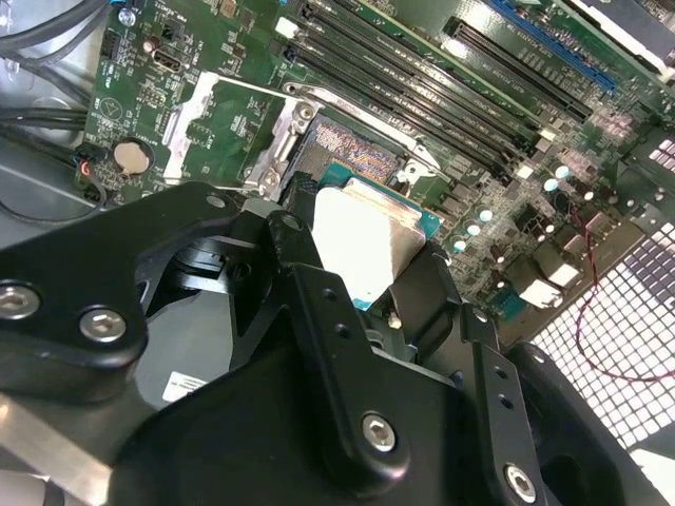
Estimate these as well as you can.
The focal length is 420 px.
please estimate depth for the cpu at 364,242
Spell it out. Answer: One hundred forty-six millimetres
I want to know how far pixel 68,195 is from the camera. Spell it out. Answer: Two hundred fifty-six millimetres
Would you say pixel 226,205 is behind pixel 398,154, depth-wise, from the camera's view? Return a boolean. Answer: False
In this picture, how far from the camera is pixel 335,278? Spell it out. Answer: Ninety-three millimetres
How far back from pixel 351,280 is pixel 52,174 along the optical axis? Spell it out. Answer: One hundred five millimetres
Estimate the distance that separates the cpu at 364,242 and pixel 398,154. Spell it out. Answer: One hundred sixteen millimetres
Looking at this photo, what's the depth of pixel 60,171? Spell it out. Answer: Two hundred sixty-six millimetres
What is the direct line distance between pixel 52,174 and pixel 60,171? Spell it out. Answer: Six millimetres
